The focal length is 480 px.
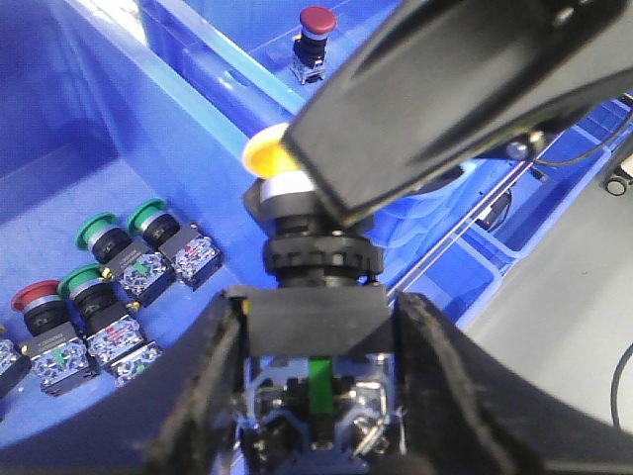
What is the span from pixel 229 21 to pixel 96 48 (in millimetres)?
200

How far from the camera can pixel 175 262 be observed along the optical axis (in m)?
0.38

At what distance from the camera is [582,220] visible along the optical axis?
1.50 m

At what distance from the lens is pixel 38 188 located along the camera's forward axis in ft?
1.43

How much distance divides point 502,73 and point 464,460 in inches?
2.79

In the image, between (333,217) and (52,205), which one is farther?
(52,205)

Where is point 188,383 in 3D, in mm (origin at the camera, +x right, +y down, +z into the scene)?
(-19, 25, 73)

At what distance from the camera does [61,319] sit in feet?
1.16

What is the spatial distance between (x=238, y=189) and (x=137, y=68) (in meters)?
0.10

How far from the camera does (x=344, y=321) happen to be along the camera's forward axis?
0.10 m

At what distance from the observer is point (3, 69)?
0.37 m

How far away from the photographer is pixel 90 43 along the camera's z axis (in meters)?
0.35

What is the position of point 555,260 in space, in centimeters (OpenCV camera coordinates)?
(68.8, 13.1, 141.3)

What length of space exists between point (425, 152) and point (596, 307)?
1.47m

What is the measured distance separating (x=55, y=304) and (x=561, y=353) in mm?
1247

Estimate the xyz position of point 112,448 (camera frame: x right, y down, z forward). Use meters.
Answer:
(-0.024, 0.027, 0.056)

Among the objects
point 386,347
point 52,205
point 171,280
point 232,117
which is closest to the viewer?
point 386,347

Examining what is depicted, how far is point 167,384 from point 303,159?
47 millimetres

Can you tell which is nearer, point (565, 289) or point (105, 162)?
point (105, 162)

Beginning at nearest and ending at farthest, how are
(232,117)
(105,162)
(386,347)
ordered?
(386,347), (232,117), (105,162)

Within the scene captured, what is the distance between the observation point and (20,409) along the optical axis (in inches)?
13.50

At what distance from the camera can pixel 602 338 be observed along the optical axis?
128.4 cm

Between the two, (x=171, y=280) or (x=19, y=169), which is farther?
(x=19, y=169)
